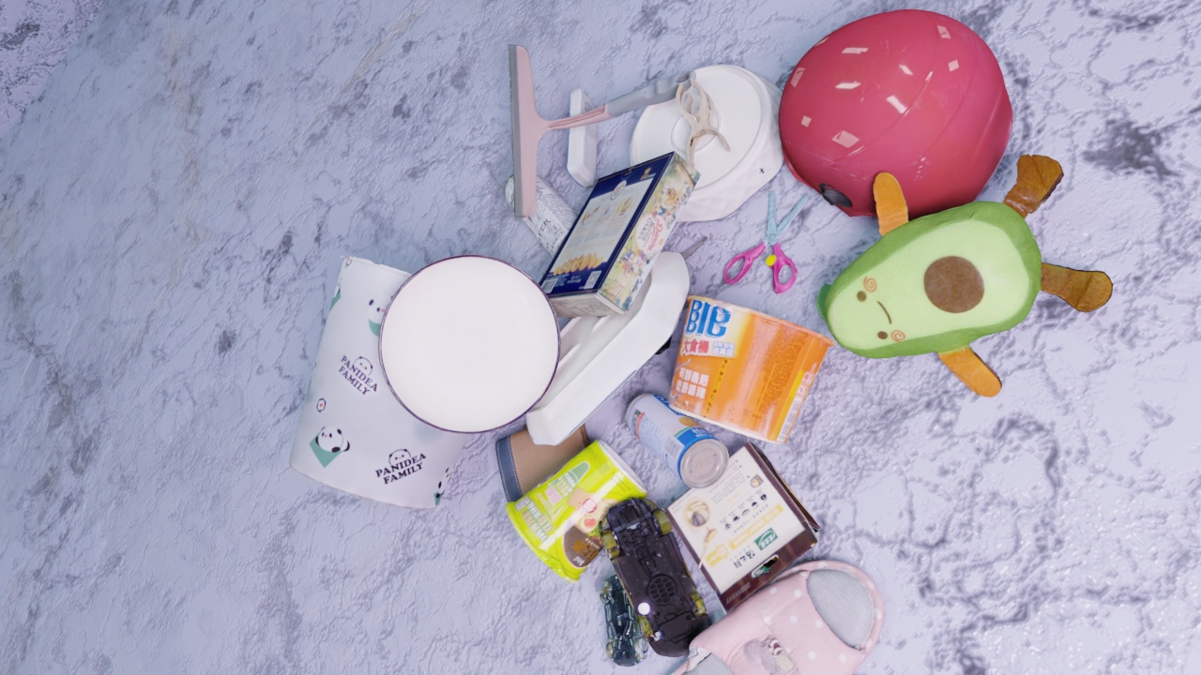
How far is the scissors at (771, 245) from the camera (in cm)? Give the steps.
Edge pixels: (801, 197), (789, 289)
Real span across the line of sight ≈ 10.2 cm
Apparent span = sqrt((801 - 789)^2 + (289 - 197)^2) = 93 px
Focal length ≈ 860 px
Distance from the camera = focal length * real span / apparent span = 860 * 10.2 / 93 = 94.3 cm
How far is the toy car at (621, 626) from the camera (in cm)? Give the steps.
Edge pixels: (605, 580), (638, 663)
Real span across the line of sight ≈ 9.1 cm
Apparent span = sqrt((638 - 605)^2 + (663 - 580)^2) = 89 px
Distance from the camera = focal length * real span / apparent span = 860 * 9.1 / 89 = 87.9 cm
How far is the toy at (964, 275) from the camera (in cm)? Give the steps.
Edge pixels: (818, 293), (1112, 293)
Real span across the line of sight ≈ 26.7 cm
Apparent span = 1112 - 818 = 294 px
Distance from the camera = focal length * real span / apparent span = 860 * 26.7 / 294 = 78.1 cm
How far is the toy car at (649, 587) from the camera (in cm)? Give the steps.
Edge pixels: (620, 501), (684, 654)
Real span across the line of sight ≈ 16.4 cm
Apparent span = sqrt((684 - 620)^2 + (654 - 501)^2) = 166 px
Distance from the camera = focal length * real span / apparent span = 860 * 16.4 / 166 = 85.0 cm
